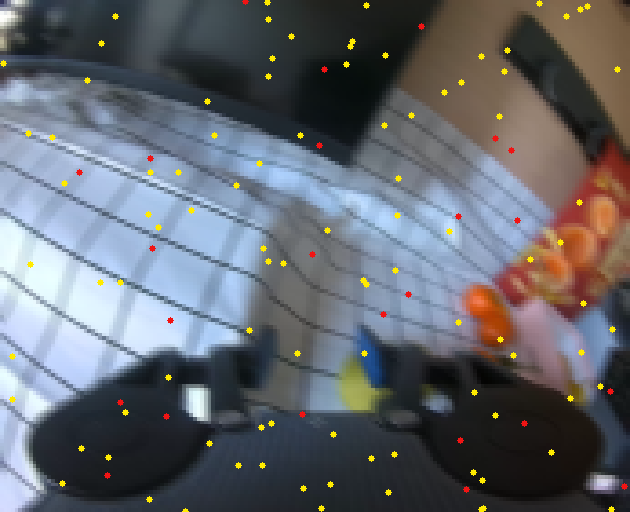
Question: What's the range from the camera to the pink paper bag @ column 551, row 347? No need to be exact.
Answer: 29 centimeters

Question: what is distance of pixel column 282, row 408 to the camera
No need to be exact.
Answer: 17 centimeters

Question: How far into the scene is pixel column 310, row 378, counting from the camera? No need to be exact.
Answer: 20 centimeters

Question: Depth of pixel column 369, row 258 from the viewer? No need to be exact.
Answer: 33 centimeters

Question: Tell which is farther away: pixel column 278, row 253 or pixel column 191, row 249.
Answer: pixel column 278, row 253

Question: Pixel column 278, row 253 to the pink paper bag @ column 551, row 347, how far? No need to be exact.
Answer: 38 centimeters

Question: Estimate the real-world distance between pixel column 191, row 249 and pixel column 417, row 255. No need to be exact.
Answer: 29 centimeters

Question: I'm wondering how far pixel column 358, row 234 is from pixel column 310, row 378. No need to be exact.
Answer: 18 centimeters

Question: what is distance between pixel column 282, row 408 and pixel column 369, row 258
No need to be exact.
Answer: 20 centimeters

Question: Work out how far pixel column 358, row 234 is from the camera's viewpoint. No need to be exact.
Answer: 33 centimeters

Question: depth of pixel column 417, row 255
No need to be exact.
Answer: 38 centimeters

